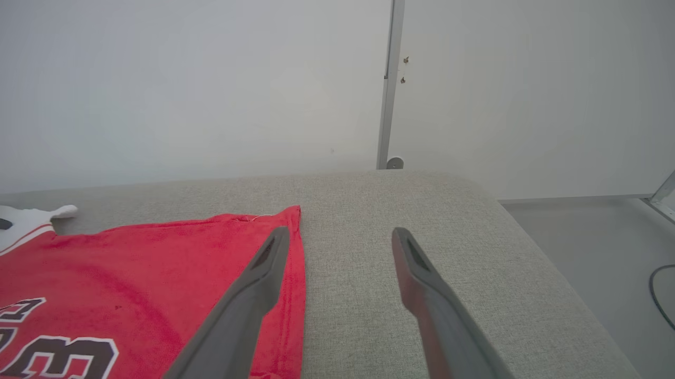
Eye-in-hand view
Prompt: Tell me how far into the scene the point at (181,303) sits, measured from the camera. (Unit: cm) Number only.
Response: 22.3

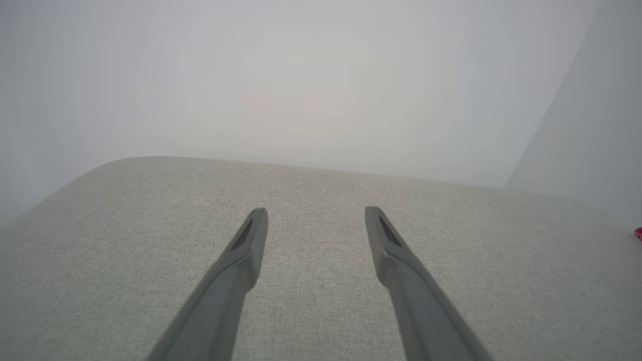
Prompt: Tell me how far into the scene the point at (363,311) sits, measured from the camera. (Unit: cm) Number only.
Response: 21.7

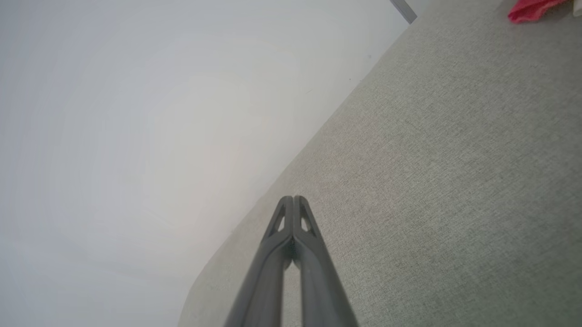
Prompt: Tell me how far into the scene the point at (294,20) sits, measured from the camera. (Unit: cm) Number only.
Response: 45.4

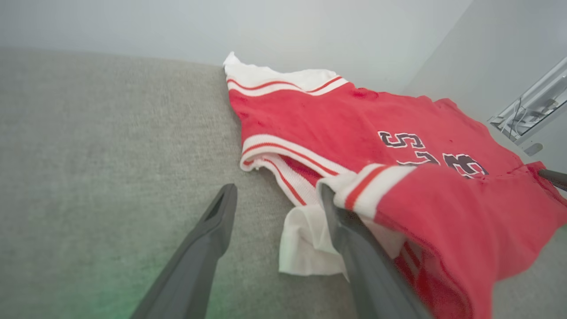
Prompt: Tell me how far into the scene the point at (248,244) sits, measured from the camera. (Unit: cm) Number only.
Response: 11.8

